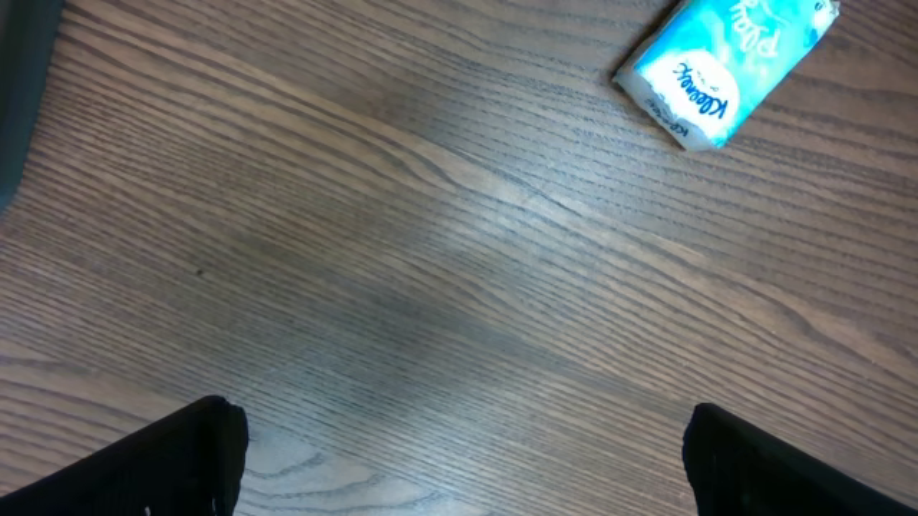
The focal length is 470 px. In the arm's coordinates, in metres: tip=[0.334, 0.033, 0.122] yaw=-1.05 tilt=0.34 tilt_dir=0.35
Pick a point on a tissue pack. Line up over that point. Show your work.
Tissue pack: at (715, 59)
Going straight down, the gripper lands at: (441, 296)
Error right in the picture ≈ 0.109 m
Error up in the picture ≈ 0.104 m
Picture right, in the arm's axes = (cos(yaw), sin(yaw)) = (cos(-1.05), sin(-1.05)) = (0.498, -0.867)
Picture up, in the arm's axes = (-sin(yaw), cos(yaw)) = (0.867, 0.498)
Move = error right × picture right + error up × picture up = 0.109 × (0.498, -0.867) + 0.104 × (0.867, 0.498) = (0.144, -0.043) m
New position = tip + move = (0.334, 0.033) + (0.144, -0.043) = (0.478, -0.010) m
Distance to move = √(0.144² + (-0.043)²) = 0.150 m
Already lined up (within 0.02 m)? 0.150 ≥ 0.02, so no
